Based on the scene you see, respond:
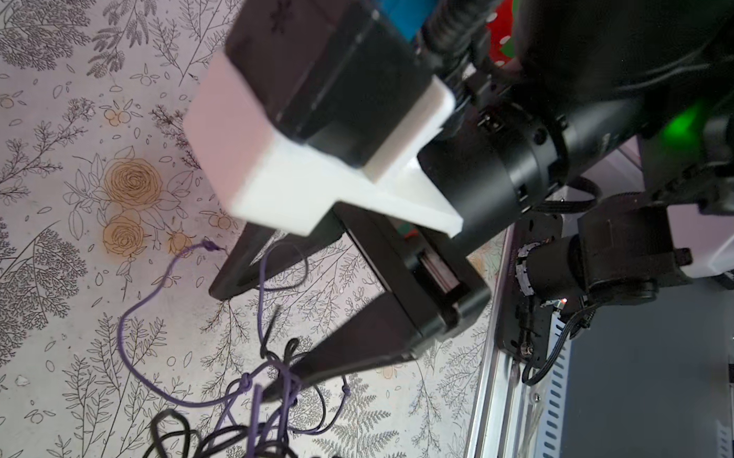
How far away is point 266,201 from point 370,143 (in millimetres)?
25

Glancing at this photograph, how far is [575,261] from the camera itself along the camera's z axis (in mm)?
386

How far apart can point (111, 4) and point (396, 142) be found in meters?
0.341

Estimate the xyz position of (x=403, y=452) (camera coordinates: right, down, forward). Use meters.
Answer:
(0.033, 0.193, 0.309)

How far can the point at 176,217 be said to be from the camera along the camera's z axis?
0.880 ft

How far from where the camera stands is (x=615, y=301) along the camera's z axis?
34.9 cm

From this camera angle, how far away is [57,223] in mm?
227

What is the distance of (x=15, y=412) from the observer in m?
0.185

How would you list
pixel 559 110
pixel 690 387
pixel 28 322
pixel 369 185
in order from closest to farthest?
pixel 369 185, pixel 559 110, pixel 28 322, pixel 690 387

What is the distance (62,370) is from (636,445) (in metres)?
0.631

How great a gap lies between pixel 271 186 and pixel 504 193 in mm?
111

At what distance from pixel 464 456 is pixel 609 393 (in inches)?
9.72

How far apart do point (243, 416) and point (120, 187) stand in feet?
0.621

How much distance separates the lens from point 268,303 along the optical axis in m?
0.285

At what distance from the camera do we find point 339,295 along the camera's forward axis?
1.053 feet

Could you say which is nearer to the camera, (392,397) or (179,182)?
(179,182)

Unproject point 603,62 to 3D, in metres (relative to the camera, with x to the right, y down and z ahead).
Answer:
(0.068, -0.044, 0.118)

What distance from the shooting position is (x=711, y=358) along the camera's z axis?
0.612 meters

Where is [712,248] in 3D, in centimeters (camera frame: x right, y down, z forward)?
(25.6, 1.6, 29.5)

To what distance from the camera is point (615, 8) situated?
0.341ft

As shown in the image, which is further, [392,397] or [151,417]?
[392,397]

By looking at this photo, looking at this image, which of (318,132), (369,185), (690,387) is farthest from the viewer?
(690,387)
